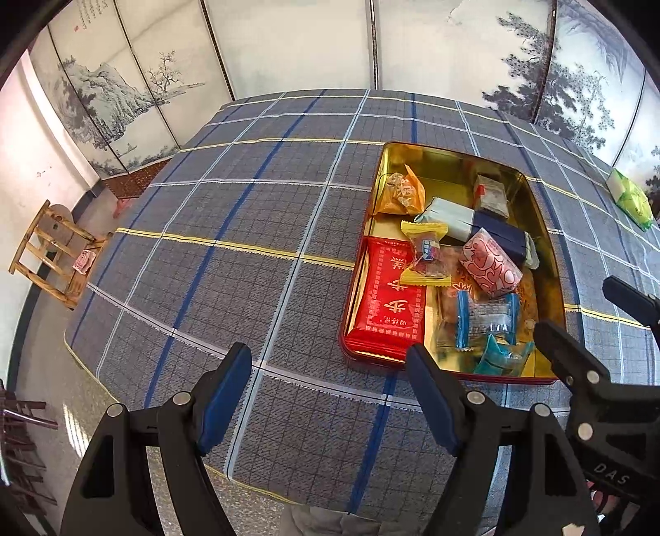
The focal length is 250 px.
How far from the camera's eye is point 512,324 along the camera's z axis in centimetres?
15.5

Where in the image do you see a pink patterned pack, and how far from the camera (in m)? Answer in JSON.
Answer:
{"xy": [491, 264], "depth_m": 0.167}

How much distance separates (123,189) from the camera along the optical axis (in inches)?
50.56

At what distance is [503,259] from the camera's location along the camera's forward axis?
163mm

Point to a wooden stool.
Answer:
[79, 282]

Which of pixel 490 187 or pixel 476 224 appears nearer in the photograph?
pixel 476 224

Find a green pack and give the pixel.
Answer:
(630, 197)

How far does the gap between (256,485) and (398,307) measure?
0.596ft

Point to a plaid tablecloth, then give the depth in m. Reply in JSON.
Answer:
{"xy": [230, 247], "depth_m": 0.257}

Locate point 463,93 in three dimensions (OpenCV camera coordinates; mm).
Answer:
(380, -529, 496)

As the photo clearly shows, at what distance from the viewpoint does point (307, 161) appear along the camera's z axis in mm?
320

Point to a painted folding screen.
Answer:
[288,41]

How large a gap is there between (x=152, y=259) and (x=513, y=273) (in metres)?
0.385

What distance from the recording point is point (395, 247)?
0.717 ft

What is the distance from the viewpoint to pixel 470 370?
0.170 meters

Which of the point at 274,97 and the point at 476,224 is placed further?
the point at 274,97

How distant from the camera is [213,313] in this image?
222mm

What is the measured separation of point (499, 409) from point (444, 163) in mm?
270

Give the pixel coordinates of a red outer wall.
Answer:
(549,247)

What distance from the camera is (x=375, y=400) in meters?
0.171

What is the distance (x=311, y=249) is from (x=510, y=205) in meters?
0.249

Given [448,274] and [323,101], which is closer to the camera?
[448,274]

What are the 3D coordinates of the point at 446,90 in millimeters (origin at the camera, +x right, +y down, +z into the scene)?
(333, -538, 511)
